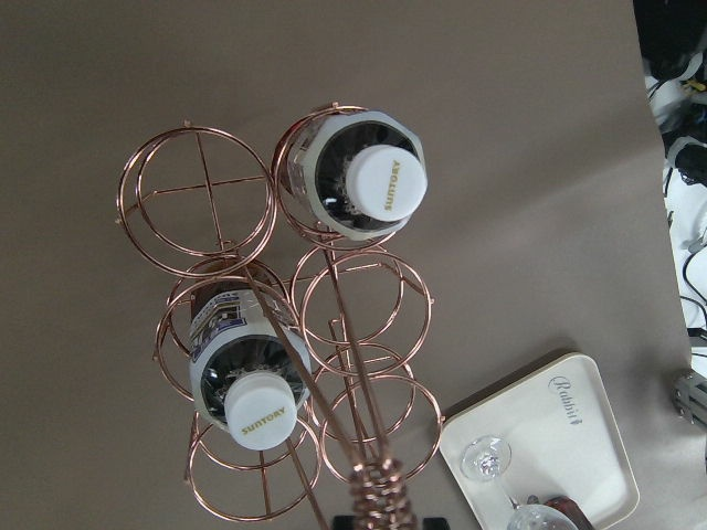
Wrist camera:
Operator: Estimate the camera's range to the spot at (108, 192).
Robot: about 47.2 cm
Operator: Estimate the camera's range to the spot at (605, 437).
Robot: about 69.8 cm
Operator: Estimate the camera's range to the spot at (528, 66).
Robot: about 49.5 cm
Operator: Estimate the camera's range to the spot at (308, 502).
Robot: about 65.3 cm
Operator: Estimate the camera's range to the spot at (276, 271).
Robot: about 52.8 cm
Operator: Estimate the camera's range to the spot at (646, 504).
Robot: about 76.6 cm
